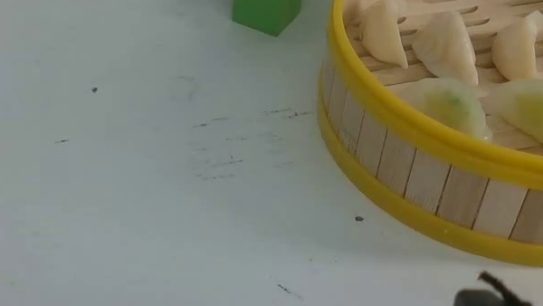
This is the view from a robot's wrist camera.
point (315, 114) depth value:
18.7 inches
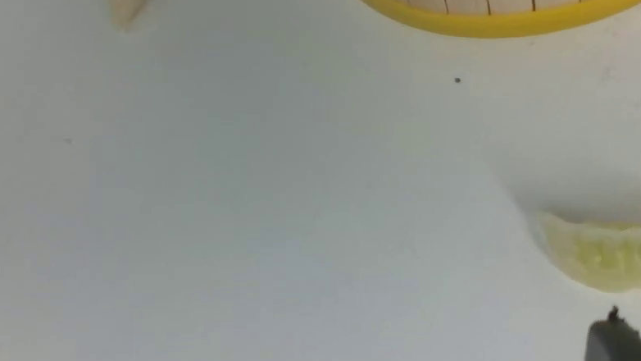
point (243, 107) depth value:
14.8 inches
